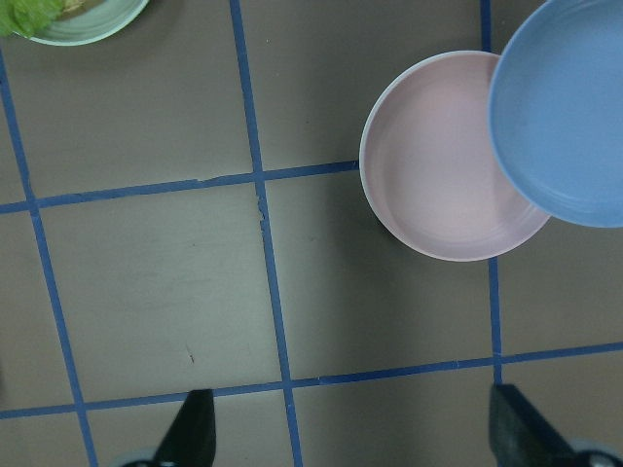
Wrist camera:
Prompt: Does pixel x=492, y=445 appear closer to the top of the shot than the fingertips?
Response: no

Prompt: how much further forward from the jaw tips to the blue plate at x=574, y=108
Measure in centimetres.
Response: 27.6cm

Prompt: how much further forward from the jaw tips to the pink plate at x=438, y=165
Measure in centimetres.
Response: 32.2cm

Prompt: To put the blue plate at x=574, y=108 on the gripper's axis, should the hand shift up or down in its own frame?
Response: up

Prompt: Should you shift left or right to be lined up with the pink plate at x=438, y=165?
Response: right

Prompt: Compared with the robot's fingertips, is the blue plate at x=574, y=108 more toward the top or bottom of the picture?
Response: top

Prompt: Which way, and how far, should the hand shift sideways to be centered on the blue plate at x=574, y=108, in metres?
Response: right: 0.226m

